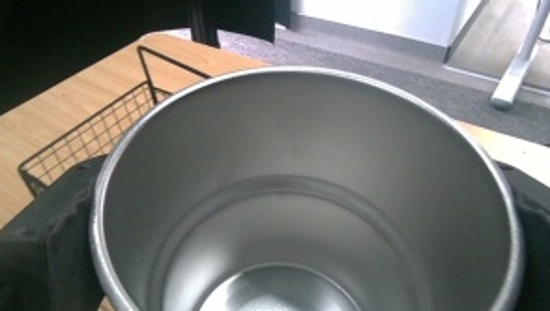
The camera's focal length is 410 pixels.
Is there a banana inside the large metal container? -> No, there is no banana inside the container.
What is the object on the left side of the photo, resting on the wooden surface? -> A black wire basket
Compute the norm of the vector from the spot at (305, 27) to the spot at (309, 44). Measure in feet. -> 0.4ft
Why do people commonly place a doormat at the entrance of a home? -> A doormat allows people to wipe dirt and moisture from their shoes before they enter.
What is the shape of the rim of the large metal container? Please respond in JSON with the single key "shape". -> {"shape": "round"}
